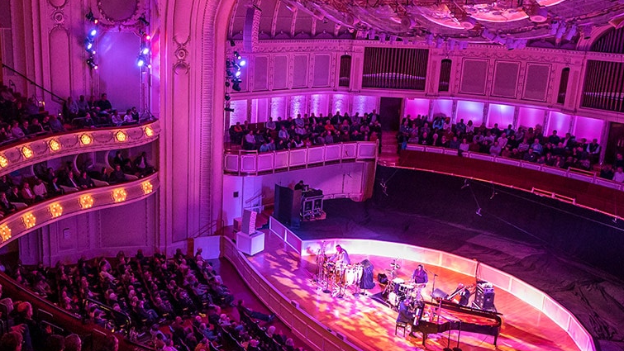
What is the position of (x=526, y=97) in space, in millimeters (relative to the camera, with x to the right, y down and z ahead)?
(7883, -3026, 22947)

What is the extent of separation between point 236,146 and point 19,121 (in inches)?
329

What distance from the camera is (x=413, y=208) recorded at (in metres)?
23.5

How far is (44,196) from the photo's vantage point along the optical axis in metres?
13.6

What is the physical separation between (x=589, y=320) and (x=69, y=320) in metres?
13.9

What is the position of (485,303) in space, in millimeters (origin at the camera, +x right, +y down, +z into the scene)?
(4424, 3322, 16327)

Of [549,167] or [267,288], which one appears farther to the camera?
[549,167]

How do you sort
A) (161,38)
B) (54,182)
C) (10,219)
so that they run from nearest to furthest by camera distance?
(10,219), (54,182), (161,38)

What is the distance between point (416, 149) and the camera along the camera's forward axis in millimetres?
23795

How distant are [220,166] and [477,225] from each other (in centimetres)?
966

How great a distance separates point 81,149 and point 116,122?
5.21 ft

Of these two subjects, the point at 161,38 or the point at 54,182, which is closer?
the point at 54,182

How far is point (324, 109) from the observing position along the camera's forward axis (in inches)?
1011

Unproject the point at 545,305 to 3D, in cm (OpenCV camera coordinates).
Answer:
(624, 351, 1725)

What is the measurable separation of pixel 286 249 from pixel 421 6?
1059cm

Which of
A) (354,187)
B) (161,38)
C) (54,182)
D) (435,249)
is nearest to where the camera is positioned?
(54,182)

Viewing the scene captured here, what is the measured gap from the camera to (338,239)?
20.8 meters

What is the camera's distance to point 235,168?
66.1 feet

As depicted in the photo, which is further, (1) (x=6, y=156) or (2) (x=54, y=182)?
(2) (x=54, y=182)

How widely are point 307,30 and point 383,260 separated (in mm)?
9878

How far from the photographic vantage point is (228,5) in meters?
17.8

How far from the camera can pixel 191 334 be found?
11863 mm

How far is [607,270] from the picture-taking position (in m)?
19.1
